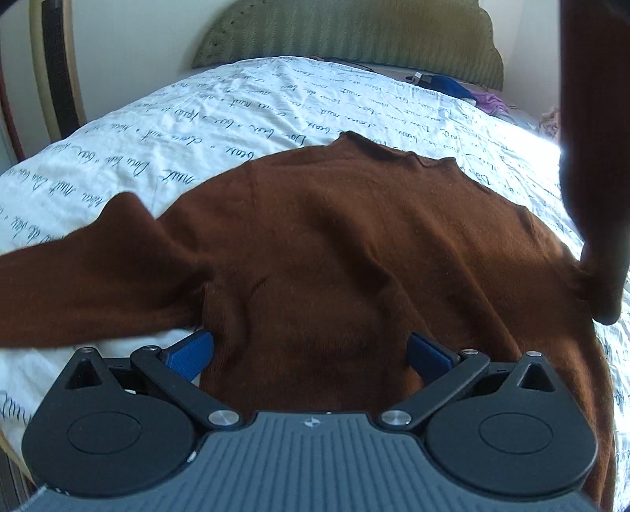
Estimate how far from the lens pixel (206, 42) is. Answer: Approximately 756 mm.
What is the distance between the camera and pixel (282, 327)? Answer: Approximately 161 mm.
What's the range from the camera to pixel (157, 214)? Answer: Approximately 232 mm.
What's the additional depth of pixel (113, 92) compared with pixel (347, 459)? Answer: Approximately 677 mm.
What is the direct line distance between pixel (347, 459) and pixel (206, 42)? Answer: Approximately 1132 mm.
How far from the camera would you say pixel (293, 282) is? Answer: Approximately 188 mm.
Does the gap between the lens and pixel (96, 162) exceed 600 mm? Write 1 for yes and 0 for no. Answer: 0
